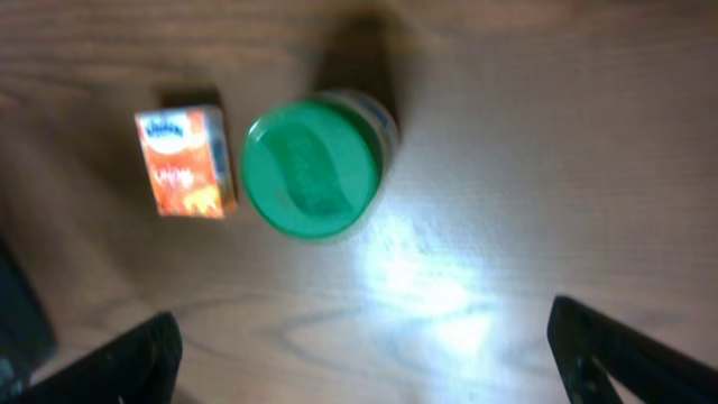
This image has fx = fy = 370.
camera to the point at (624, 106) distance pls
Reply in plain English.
19.9 cm or so.
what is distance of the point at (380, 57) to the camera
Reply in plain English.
Estimated at 22.0 cm.
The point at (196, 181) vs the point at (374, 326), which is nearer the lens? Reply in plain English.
Should be the point at (196, 181).
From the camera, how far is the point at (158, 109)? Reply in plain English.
The camera is 26.7 cm from the point at (158, 109).
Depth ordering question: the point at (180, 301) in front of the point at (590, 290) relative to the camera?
No
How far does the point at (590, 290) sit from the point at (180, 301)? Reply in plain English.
Just about 33.1 cm.
